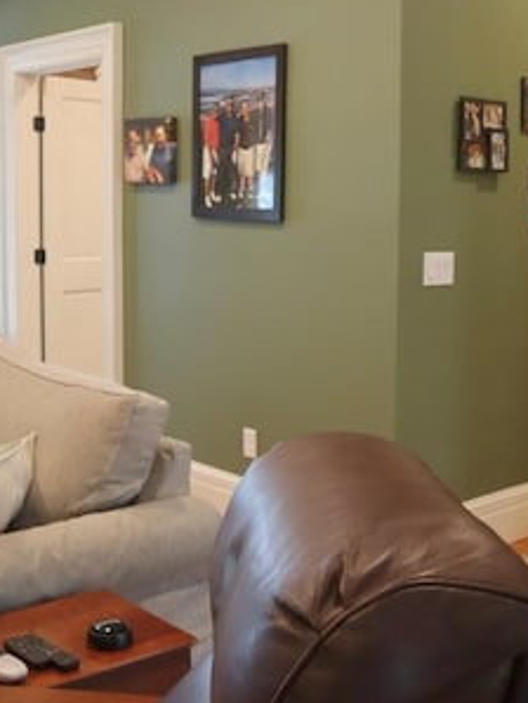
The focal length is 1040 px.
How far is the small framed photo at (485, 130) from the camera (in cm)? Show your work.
Opposite edges: (482, 98), (482, 173)
True size parallel to the image plane ≈ 27.6 cm
Size in the image = 173 − 98 = 75 px
Depth = focal length × true size ÷ size in the image = 1040 × 27.6 ÷ 75 = 382.7 cm
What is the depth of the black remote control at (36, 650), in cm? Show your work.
Opposite edges: (9, 637), (73, 671)
True size parallel to the image plane ≈ 12.5 cm
Size in the image = √((73 − 9)² + (671 − 637)²) = 72 px
Depth = focal length × true size ÷ size in the image = 1040 × 12.5 ÷ 72 = 180.6 cm
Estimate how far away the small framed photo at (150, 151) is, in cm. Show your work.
Opposite edges: (150, 117), (150, 186)
True size parallel to the image plane ≈ 30.6 cm
Size in the image = 186 − 117 = 69 px
Depth = focal length × true size ÷ size in the image = 1040 × 30.6 ÷ 69 = 461.2 cm
